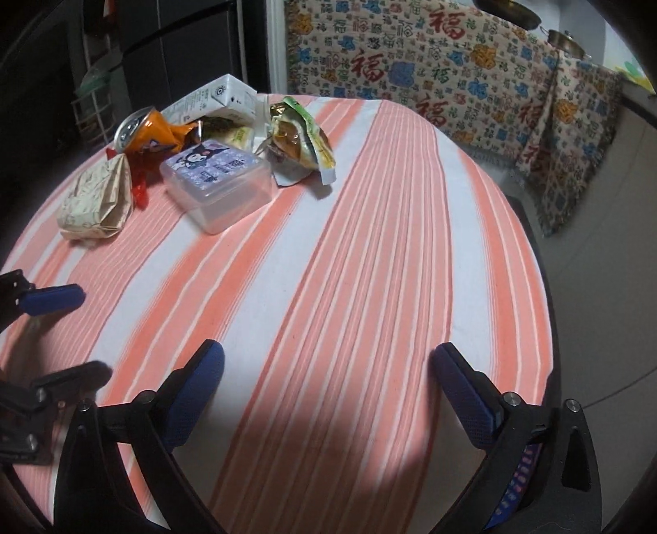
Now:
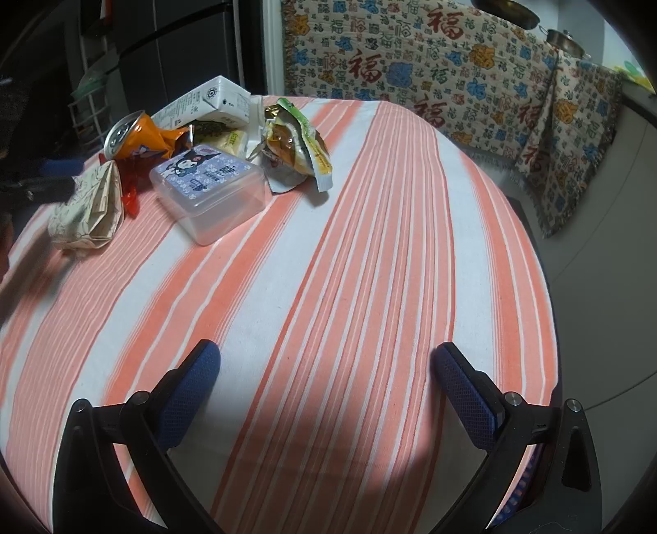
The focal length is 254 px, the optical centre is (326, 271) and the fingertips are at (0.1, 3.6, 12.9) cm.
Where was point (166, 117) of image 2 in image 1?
[174, 113]
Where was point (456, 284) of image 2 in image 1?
[453, 272]
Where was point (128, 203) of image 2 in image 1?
[138, 195]
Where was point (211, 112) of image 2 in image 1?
[219, 109]
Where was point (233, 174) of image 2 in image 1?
[242, 167]
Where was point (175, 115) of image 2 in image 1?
[184, 111]
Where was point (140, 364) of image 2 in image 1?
[150, 344]
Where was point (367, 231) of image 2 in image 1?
[368, 222]
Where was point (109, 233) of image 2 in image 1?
[119, 223]
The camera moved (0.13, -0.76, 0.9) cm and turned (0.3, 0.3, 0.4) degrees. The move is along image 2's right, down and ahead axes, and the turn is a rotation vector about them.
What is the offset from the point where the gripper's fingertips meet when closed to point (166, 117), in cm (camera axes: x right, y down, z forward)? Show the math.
In image 1: (174, 113)
Lens distortion: too large to triangulate
Depth ≈ 17.3 cm
Right of the camera ≈ -15.3 cm
Down from the camera ≈ -14.8 cm
From the fingertips = (right, down, depth) - fingertips = (-15.3, -14.8, 17.3) - (0.1, 3.6, 12.9) = (-15.4, -18.4, 4.4) cm
If I closed now, would that point be between the fingertips? no
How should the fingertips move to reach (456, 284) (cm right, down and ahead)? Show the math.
In image 1: (453, 272)
Lens distortion: too large to triangulate
Depth ≈ 13.6 cm
Right of the camera ≈ 7.7 cm
Down from the camera ≈ 0.8 cm
From the fingertips = (right, down, depth) - fingertips = (7.7, 0.8, 13.6) - (0.1, 3.6, 12.9) = (7.6, -2.8, 0.7) cm
If I closed now, would that point be between the fingertips? no
